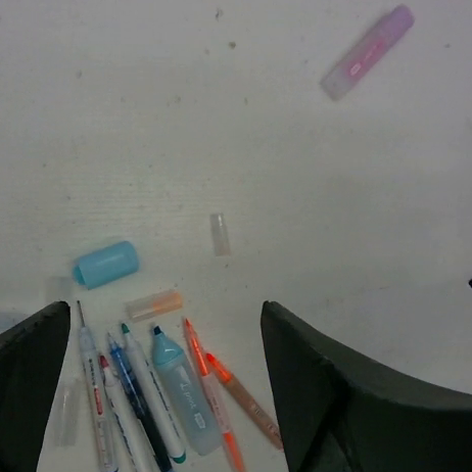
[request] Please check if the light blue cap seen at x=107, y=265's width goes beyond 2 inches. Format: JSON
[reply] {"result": false}
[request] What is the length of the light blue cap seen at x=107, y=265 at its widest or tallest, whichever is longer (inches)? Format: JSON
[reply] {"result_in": 1.8}
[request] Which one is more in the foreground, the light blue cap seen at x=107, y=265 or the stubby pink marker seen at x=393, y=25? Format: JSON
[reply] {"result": "light blue cap"}
